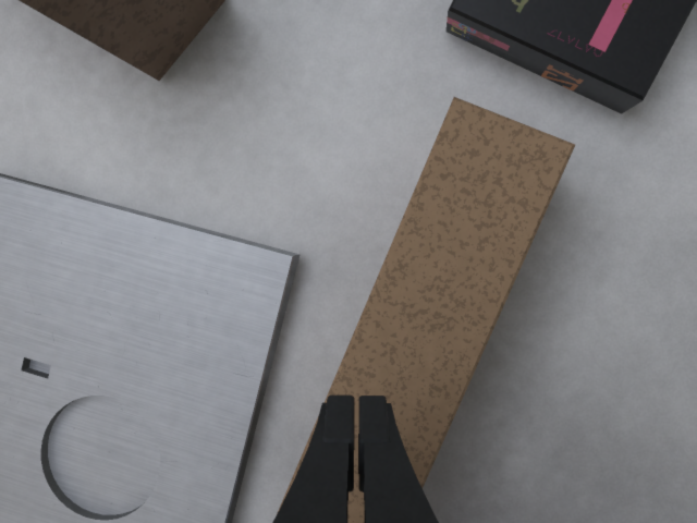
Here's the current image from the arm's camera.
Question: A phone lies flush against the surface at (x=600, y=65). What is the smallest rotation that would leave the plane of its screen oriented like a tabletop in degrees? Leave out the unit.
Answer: 0

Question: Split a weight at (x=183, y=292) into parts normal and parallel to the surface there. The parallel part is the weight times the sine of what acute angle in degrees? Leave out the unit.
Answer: 0

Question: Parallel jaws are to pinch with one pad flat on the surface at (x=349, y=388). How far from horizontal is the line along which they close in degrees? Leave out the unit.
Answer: 90

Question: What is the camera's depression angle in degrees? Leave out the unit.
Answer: 83

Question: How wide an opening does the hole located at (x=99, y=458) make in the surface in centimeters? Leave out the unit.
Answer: 4

